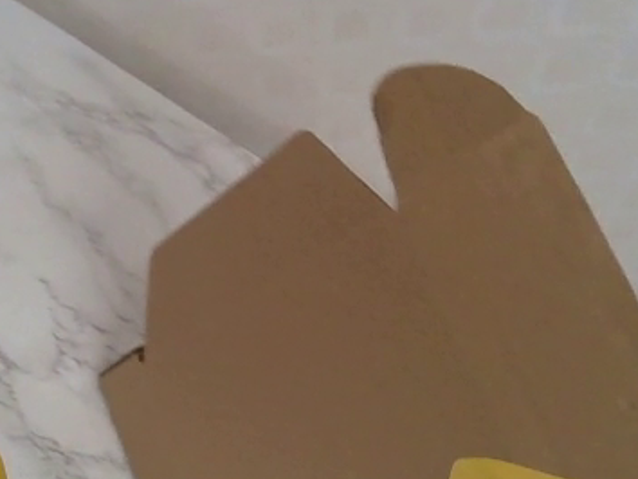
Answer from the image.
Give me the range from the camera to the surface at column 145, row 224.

0.437 meters.

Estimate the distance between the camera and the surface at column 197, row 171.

0.492 meters.

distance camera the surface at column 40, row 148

0.405 meters.

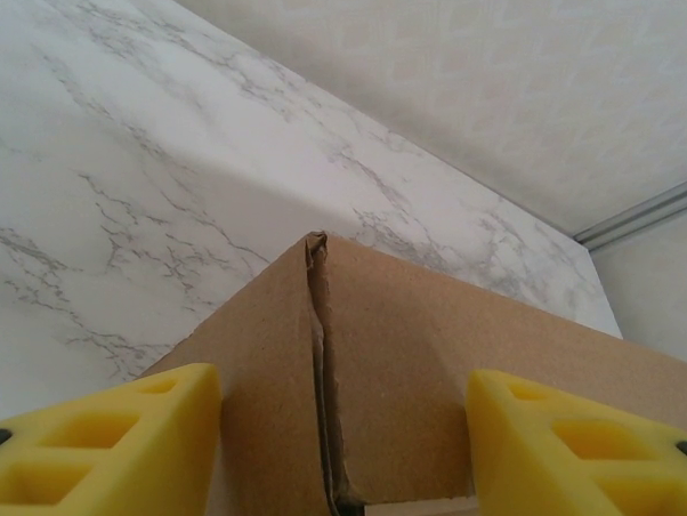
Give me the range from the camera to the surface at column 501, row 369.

0.111 meters.

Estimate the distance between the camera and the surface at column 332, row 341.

0.084 meters.

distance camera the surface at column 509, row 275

0.499 meters.

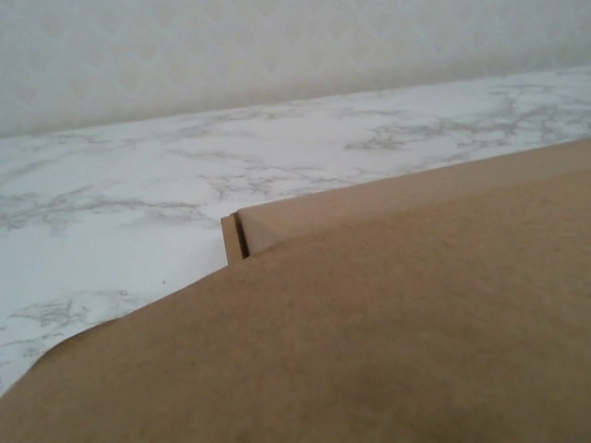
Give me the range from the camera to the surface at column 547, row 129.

0.392 meters.

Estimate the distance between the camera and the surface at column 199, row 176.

0.355 meters.

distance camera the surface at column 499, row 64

0.572 meters.

